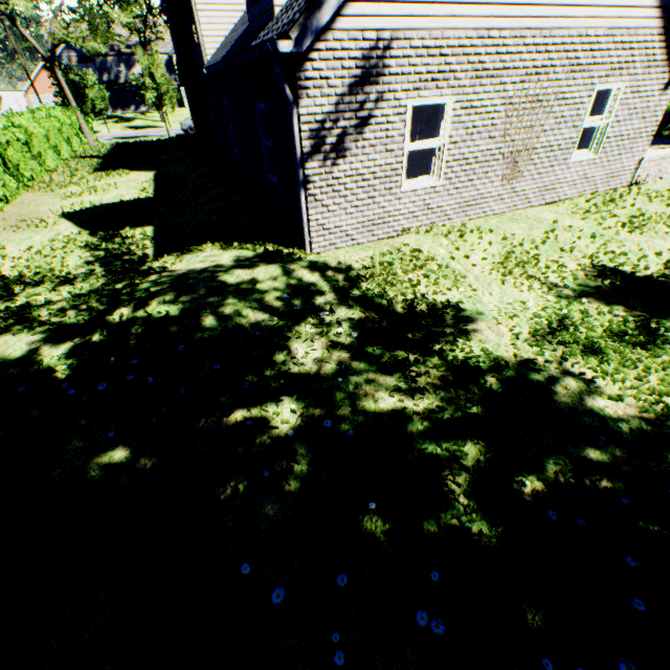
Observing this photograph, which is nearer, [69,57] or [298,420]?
[298,420]

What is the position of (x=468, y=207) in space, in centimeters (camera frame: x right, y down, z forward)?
(321, -306, 805)

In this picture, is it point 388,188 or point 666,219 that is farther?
point 666,219

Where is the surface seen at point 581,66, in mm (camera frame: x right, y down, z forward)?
(5307, -5780, 7211)

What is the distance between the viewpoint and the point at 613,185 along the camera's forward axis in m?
9.77

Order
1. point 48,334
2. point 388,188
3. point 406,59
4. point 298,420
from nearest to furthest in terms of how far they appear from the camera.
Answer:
1. point 298,420
2. point 48,334
3. point 406,59
4. point 388,188

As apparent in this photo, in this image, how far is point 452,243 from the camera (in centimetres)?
674

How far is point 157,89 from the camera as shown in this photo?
32.4 meters

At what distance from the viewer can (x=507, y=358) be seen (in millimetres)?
4391

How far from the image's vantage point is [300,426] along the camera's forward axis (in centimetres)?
367

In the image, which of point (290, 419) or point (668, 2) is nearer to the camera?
point (290, 419)

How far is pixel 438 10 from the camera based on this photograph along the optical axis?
5.56 meters

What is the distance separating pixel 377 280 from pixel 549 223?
499 cm

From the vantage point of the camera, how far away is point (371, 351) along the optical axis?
4.62 meters

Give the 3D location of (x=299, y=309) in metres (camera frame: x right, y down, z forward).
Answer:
(-0.54, -0.39, 5.12)

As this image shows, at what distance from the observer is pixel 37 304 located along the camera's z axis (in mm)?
5957

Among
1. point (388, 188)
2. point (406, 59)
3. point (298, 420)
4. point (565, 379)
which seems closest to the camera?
point (298, 420)

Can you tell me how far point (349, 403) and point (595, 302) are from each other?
444 centimetres

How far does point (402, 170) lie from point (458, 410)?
17.1 feet

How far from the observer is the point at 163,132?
1566 inches

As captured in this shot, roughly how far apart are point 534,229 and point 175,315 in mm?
7509

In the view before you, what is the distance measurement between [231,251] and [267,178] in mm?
3008

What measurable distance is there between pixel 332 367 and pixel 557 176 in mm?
8511
